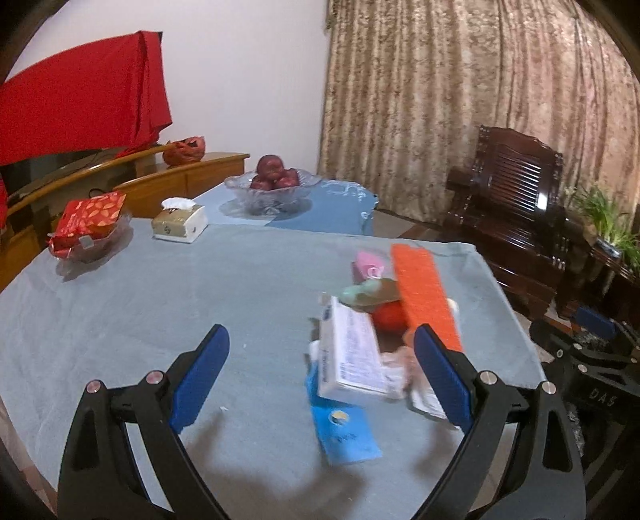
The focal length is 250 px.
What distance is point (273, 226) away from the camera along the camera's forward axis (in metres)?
0.563

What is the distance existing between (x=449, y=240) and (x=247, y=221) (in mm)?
1074

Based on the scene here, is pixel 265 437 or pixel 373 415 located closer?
pixel 265 437

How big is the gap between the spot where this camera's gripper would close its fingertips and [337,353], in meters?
0.070

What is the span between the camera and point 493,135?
4.206 ft

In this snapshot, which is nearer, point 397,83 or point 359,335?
point 359,335

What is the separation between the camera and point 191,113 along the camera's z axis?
1228 millimetres

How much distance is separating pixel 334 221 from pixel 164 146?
101.4 centimetres

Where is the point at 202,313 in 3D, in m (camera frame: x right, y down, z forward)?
(-0.163, 0.068, 0.302)

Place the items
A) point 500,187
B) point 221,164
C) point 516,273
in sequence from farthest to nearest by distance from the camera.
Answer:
1. point 500,187
2. point 221,164
3. point 516,273

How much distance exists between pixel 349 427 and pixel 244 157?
57.28 inches

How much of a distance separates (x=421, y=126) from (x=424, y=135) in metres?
0.085

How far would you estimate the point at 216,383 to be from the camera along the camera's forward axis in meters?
0.215

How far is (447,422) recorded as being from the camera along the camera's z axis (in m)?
0.181

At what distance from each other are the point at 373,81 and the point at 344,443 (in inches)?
97.03

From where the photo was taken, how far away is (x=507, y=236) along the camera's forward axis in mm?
1035

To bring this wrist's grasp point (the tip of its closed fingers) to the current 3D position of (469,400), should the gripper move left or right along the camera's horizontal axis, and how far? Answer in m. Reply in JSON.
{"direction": "right", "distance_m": 0.049}

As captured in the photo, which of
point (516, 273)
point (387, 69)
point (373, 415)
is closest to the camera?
point (373, 415)

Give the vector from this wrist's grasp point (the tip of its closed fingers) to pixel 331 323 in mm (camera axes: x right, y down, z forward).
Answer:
(9, 22, 94)

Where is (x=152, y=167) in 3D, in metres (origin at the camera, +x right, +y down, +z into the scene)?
(-0.958, -0.534, 1.067)

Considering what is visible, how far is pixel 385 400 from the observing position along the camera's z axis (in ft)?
0.690

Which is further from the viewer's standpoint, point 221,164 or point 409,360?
point 221,164

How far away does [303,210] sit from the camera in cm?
66.5

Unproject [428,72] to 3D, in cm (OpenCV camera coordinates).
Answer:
(89.8, -161.1, 147.2)

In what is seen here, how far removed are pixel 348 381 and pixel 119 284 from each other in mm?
424

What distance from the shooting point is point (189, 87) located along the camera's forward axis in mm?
1113

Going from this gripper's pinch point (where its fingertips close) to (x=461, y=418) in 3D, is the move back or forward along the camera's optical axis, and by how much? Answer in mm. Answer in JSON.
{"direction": "back", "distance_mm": 70}
